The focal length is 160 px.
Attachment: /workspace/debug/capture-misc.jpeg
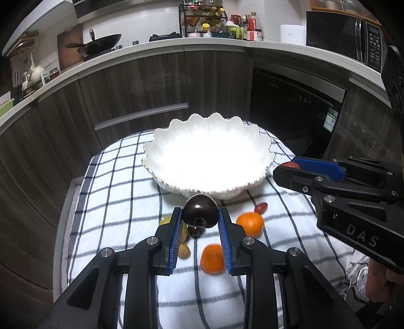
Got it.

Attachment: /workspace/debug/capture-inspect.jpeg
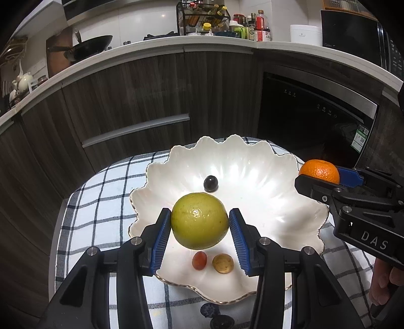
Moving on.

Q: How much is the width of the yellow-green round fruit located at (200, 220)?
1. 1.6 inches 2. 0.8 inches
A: 1. 1.6 inches
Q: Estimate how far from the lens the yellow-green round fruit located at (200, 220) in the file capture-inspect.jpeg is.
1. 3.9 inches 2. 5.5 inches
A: 1. 3.9 inches
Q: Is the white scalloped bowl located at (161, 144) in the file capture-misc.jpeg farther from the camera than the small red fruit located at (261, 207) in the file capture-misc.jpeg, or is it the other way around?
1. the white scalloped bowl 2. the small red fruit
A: 1. the white scalloped bowl
